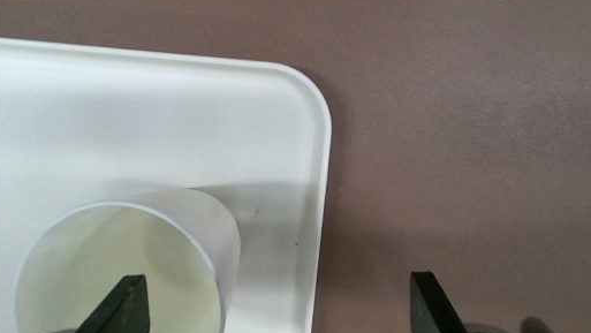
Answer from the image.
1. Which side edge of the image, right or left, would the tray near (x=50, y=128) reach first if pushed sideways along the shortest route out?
left
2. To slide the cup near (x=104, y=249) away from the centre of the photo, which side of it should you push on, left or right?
right
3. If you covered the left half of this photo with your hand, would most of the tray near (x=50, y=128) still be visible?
no
